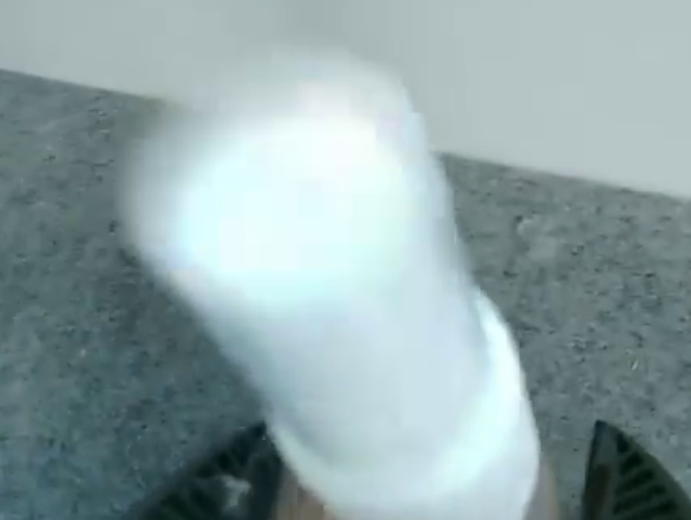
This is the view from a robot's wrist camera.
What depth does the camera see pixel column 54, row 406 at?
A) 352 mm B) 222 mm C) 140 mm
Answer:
B) 222 mm
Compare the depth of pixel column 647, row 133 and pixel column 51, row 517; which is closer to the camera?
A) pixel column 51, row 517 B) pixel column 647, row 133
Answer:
A) pixel column 51, row 517
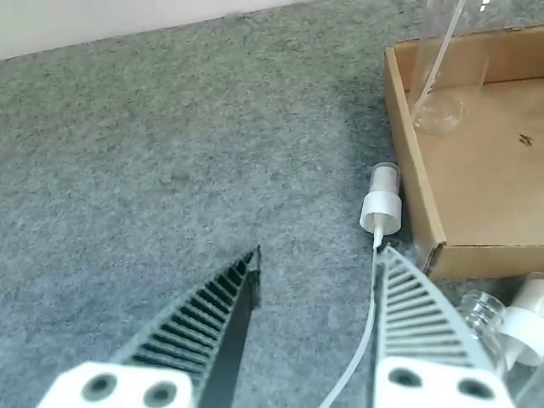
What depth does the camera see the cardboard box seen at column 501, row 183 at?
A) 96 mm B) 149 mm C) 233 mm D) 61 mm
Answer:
C) 233 mm
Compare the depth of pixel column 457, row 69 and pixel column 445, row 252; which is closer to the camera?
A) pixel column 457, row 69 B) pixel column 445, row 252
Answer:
B) pixel column 445, row 252
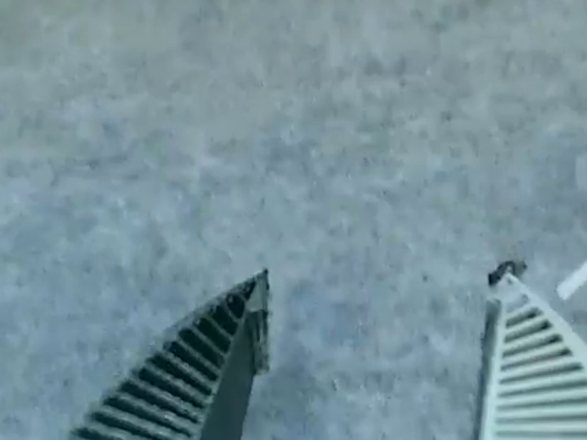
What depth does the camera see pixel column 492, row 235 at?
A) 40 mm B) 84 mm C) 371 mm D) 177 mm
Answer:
D) 177 mm
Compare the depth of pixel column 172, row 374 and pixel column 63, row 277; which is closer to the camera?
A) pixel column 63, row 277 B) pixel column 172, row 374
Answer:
B) pixel column 172, row 374
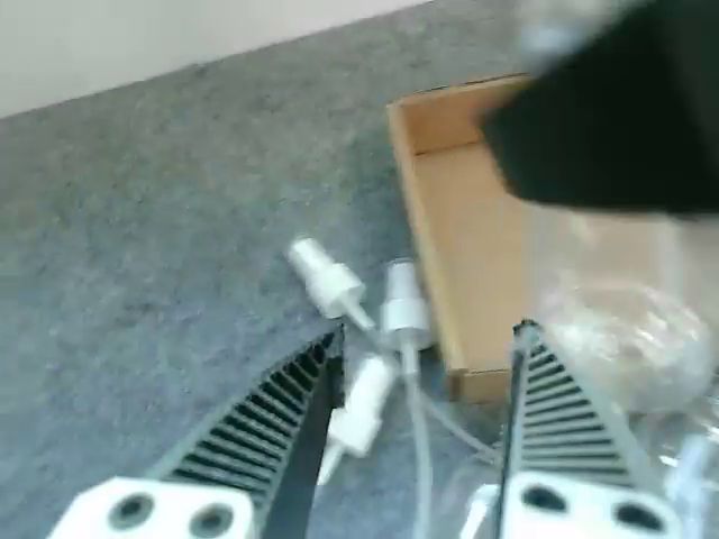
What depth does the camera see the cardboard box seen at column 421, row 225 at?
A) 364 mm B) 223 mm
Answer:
B) 223 mm
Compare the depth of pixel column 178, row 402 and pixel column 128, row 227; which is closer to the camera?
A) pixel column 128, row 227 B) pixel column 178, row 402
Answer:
B) pixel column 178, row 402
